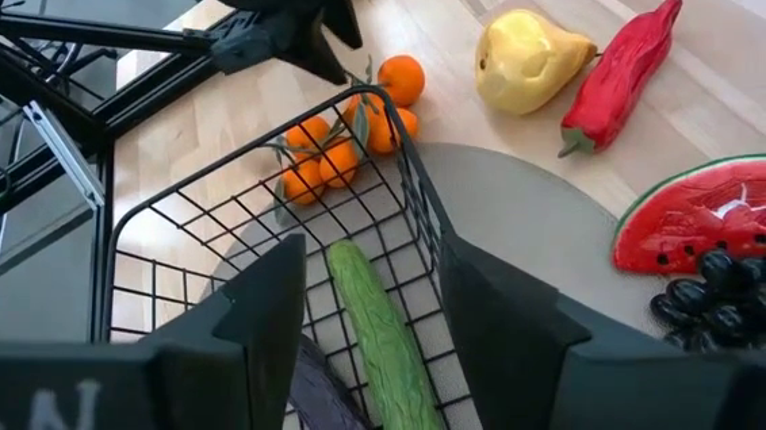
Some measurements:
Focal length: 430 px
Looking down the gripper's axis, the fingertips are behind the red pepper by 23.5 cm.
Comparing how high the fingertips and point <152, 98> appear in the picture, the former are lower.
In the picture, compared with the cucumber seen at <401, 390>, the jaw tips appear higher.
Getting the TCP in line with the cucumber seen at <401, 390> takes 3.8 cm right and 16.2 cm down.
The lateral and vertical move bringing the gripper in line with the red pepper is 22.0 cm right and 3.8 cm up.
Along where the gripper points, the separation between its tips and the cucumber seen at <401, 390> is 11.5 cm.
